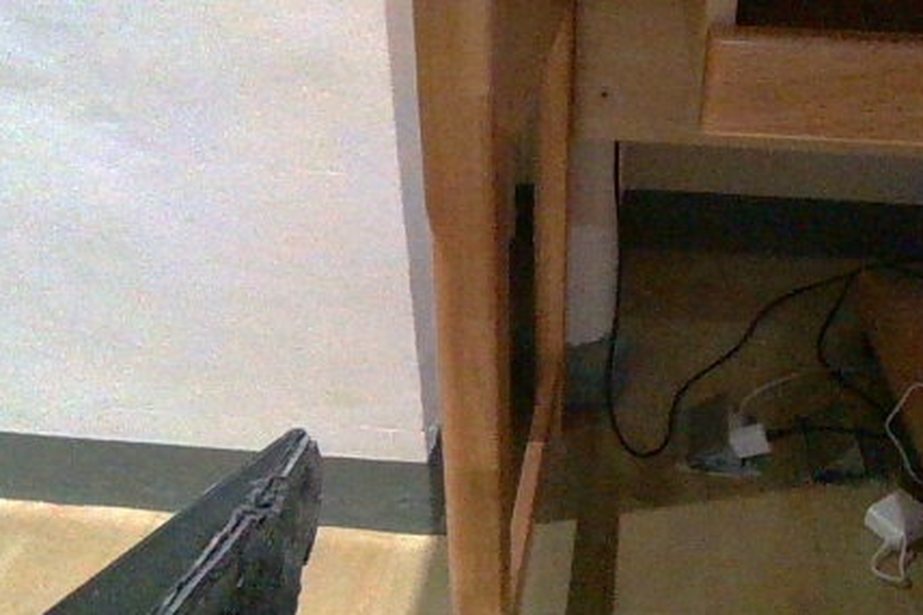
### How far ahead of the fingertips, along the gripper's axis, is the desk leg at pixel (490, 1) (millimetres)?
325 mm

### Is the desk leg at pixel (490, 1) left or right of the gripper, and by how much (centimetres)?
left by 5.0 cm

